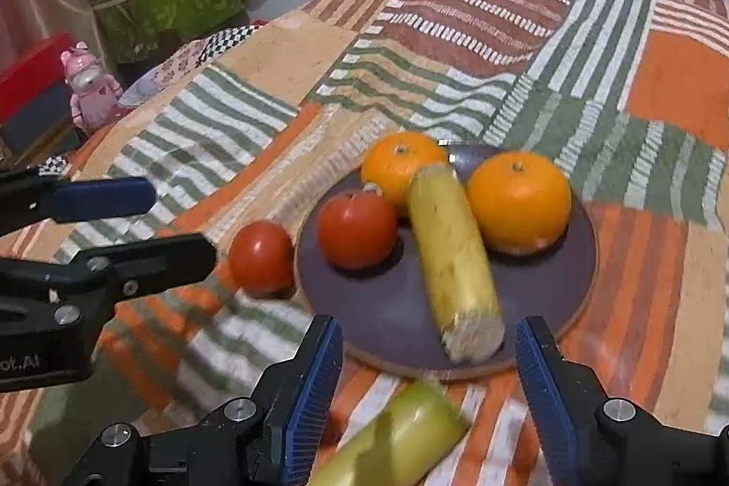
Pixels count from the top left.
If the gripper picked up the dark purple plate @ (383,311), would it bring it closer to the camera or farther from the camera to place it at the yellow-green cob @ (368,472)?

closer

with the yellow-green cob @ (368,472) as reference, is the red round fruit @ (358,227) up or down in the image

up

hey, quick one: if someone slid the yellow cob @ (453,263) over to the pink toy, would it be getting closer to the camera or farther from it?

farther

